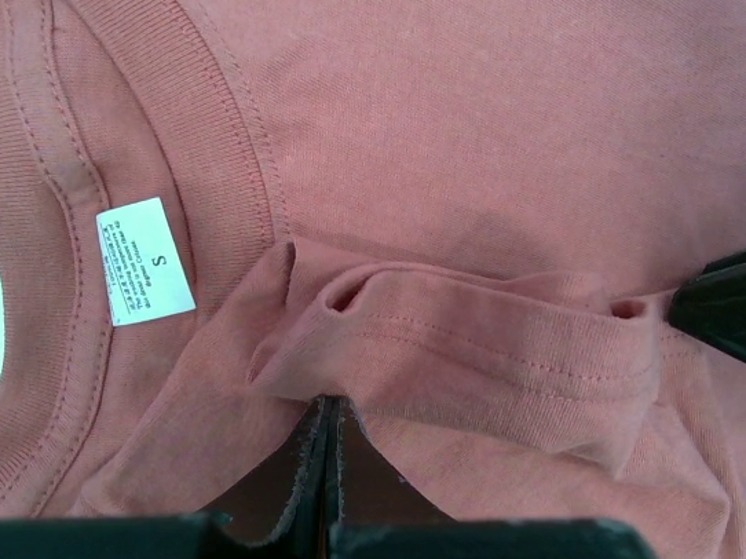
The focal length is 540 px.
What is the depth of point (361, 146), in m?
0.142
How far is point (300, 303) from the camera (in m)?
0.135
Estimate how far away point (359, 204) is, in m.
0.143
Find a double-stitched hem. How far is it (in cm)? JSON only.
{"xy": [493, 344], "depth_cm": 14.0}
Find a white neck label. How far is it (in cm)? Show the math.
Position in the image: (149, 259)
Endpoints: (125, 206), (155, 319)
Apparent size = sqrt((155 - 125)^2 + (319 - 206)^2) = 117 px
Real size ≈ 2.8 cm
Distance = focal length * real size / apparent size = 540 * 2.8 / 117 = 12.9 cm
